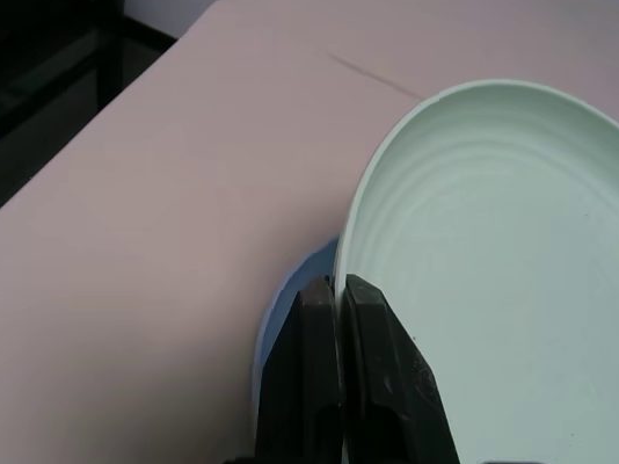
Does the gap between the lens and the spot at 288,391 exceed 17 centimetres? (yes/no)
no
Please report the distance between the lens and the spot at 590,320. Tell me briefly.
About 17.7 centimetres from the camera.
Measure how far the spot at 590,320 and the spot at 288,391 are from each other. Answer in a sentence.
It's about 14.9 centimetres.
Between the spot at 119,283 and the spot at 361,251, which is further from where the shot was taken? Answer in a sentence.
It's the spot at 119,283.
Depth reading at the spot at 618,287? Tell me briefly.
Roughly 18.5 centimetres.
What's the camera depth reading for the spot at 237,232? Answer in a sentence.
It's 24.6 centimetres away.
